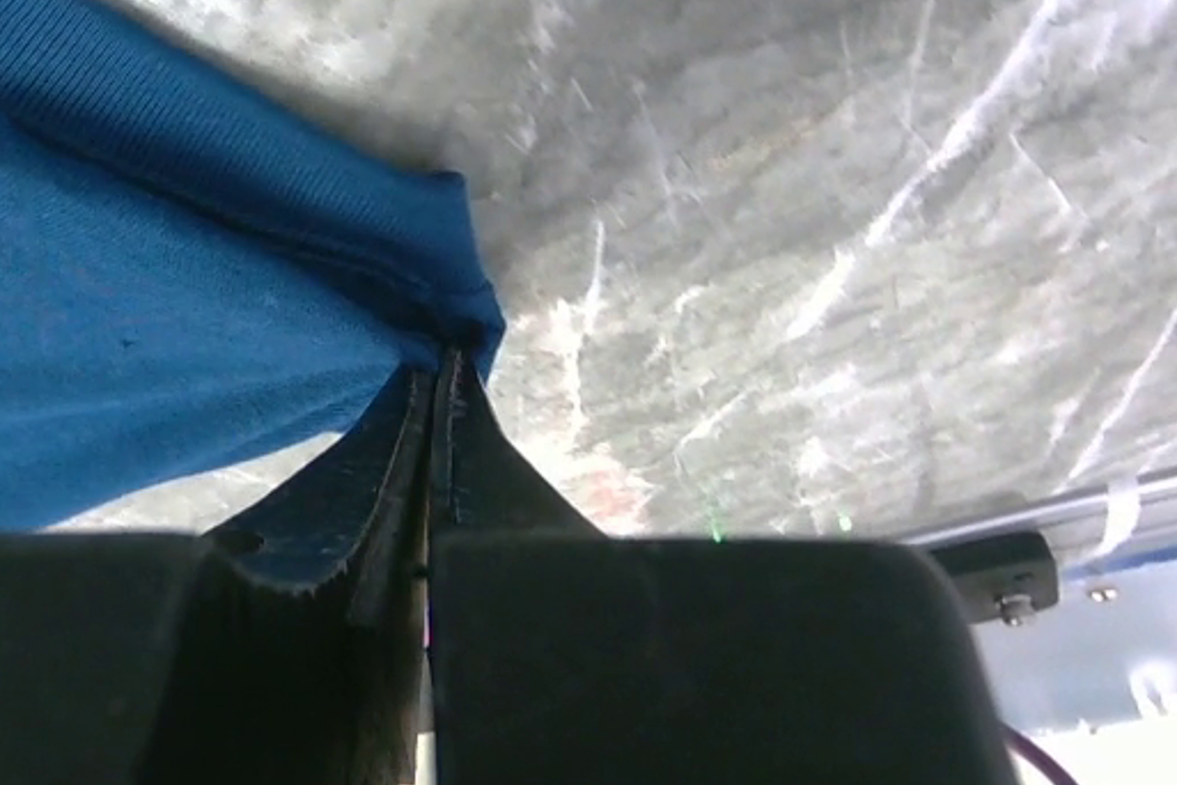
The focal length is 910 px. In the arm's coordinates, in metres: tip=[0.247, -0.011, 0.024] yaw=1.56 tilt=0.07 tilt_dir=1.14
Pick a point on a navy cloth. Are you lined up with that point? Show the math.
Navy cloth: pixel (42, 269)
Where the gripper would land: (436, 337)
Gap right in the image ≈ -0.057 m
Gap up in the image ≈ 0.025 m
Image right, in the arm's axes = (cos(yaw), sin(yaw)) = (cos(1.56), sin(1.56)) = (0.011, 1.000)
Image up, in the arm's axes = (-sin(yaw), cos(yaw)) = (-1.000, 0.011)
Move = gap right × image right + gap up × image up = -0.057 × (0.011, 1.000) + 0.025 × (-1.000, 0.011) = (-0.026, -0.057) m
Target = tip + move = (0.247, -0.011) + (-0.026, -0.057) = (0.221, -0.068) m
Length of the move = √((-0.026)² + (-0.057)²) = 0.063 m
Lined up (within 0.02 m)? 0.063 ≥ 0.02, so no
